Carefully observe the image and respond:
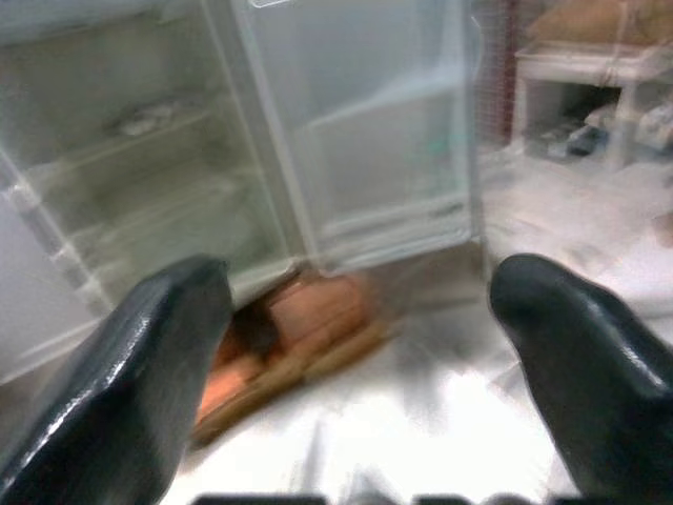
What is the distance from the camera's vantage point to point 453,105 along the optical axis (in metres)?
0.83

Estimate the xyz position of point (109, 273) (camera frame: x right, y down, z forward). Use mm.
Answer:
(-480, 42, 888)

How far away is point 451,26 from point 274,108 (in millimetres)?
351

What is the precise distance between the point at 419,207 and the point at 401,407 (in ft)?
1.48

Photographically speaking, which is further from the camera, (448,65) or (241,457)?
(241,457)

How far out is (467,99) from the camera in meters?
0.81

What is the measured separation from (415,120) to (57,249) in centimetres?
70.9

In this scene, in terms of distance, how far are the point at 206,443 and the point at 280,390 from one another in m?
0.20

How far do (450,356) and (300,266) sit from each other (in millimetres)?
434

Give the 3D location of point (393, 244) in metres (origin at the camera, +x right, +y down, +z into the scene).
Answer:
(0.122, -0.018, 0.945)

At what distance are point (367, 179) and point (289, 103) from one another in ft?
0.71

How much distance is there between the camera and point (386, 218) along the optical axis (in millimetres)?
916

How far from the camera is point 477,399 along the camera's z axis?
942 millimetres

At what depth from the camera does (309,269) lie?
3.438 feet

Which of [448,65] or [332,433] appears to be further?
[332,433]

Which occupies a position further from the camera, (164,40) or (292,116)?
(164,40)

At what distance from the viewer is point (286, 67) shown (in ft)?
2.50

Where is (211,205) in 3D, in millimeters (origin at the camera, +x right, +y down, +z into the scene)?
(-290, -108, 971)

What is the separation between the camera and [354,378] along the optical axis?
1053 millimetres

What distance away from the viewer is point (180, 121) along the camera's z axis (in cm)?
88.5

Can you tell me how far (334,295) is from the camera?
1.03 meters
